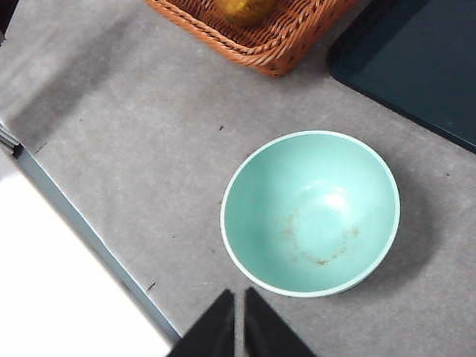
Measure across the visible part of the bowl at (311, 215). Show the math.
Real size ≈ 11.9 cm
Edge pixels: (220, 214), (400, 214)
Size in the image = 400 - 220 = 180 px
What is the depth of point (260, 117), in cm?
40.6
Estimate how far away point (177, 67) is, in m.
0.468
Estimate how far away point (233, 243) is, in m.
0.307
